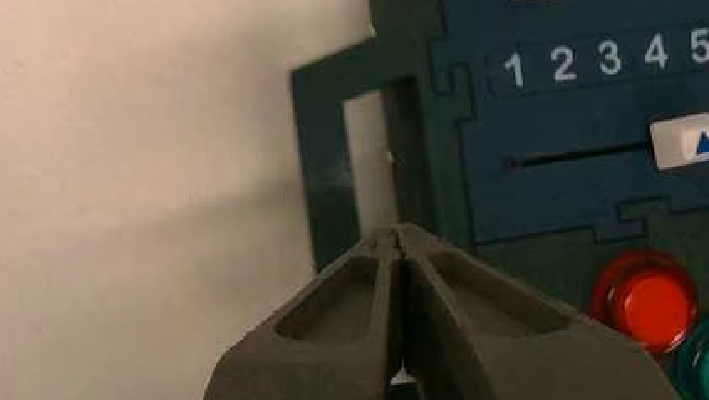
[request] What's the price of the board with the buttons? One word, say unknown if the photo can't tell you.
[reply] Unknown
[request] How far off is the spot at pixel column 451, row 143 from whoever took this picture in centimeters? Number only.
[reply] 21.5
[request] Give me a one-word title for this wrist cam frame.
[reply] Taskboard
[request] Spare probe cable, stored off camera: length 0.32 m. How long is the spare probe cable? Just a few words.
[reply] 0.32 m long
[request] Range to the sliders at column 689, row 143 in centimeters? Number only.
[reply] 20.7
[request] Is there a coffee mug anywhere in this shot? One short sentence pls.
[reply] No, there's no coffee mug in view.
